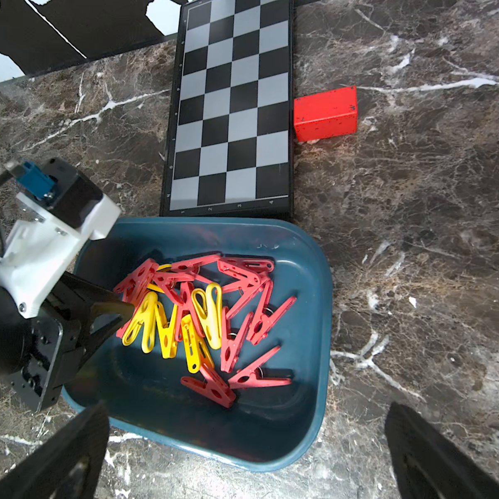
the red block L/R of the fingertips = right
TCP advance needed to reach the clothespins (millimetres) = 162
depth at the red block (millimetres) = 266
fingertips to the checkered board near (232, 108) (millimetres) = 288
TCP lateral offset to the clothespins (millimetres; use signs: + is right) = -51
the red block above/below tool axis (wrist cam) (millimetres; count up as positive) = 82
